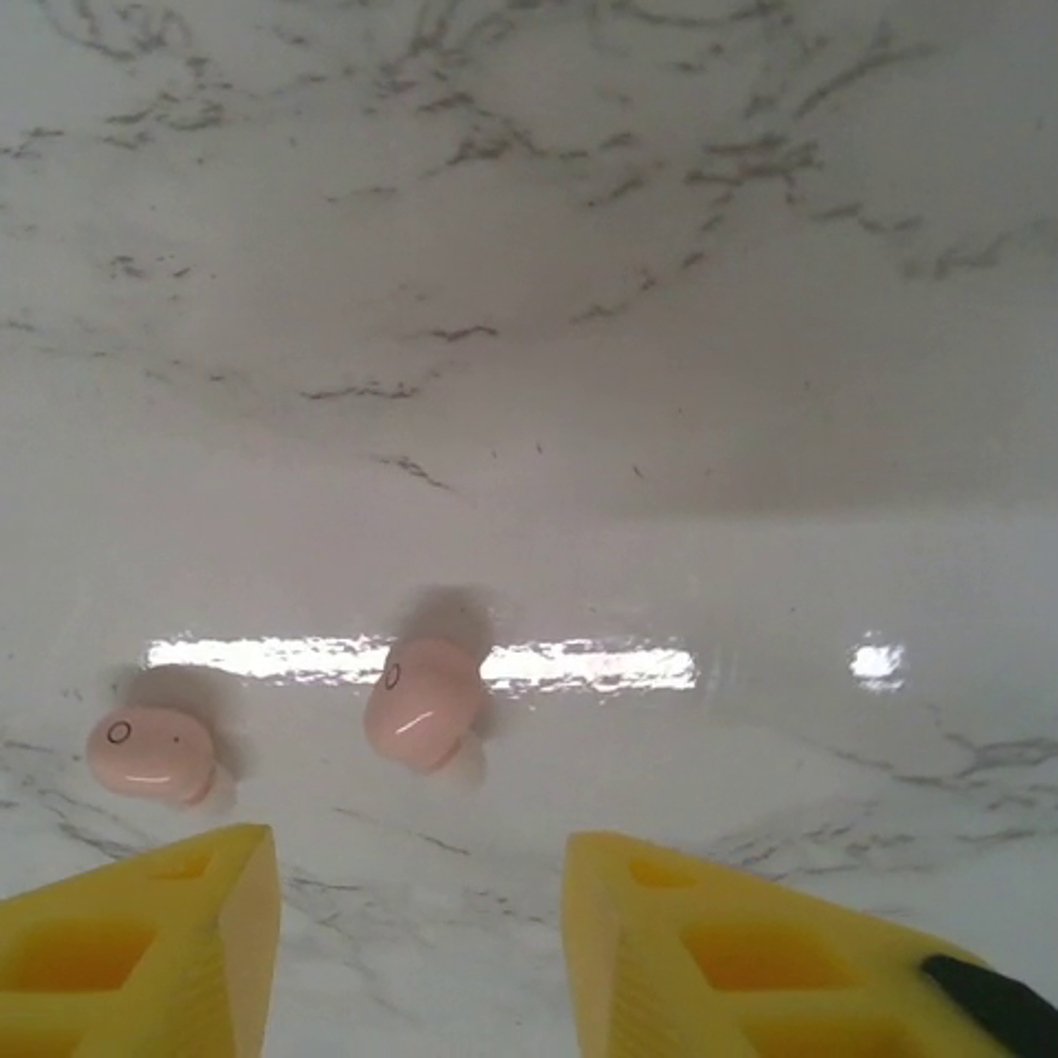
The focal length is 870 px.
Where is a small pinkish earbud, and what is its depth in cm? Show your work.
Position in the image: (428, 695)
Opposite edges: (419, 770), (432, 640)
Size in pixels = sqrt((432 - 419)**2 + (770 - 640)**2) = 131 px
Actual size ~ 2.1 cm
Distance from the camera = focal length * actual size / size in pixels = 870 * 2.1 / 131 = 13.9 cm
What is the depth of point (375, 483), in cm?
13.0
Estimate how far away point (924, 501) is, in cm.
11.5
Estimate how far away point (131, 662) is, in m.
0.15
